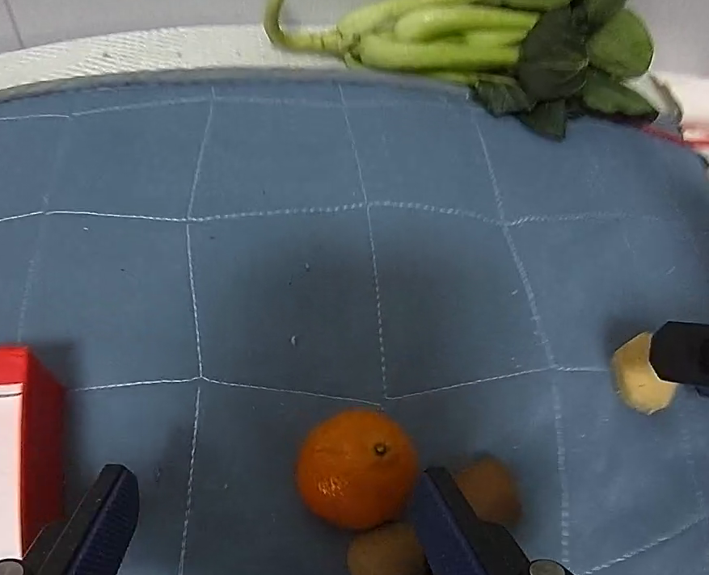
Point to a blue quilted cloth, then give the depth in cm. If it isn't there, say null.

(x=259, y=273), 17.0 cm

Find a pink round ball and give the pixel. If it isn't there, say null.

null

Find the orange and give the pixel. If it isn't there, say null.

(x=356, y=468)

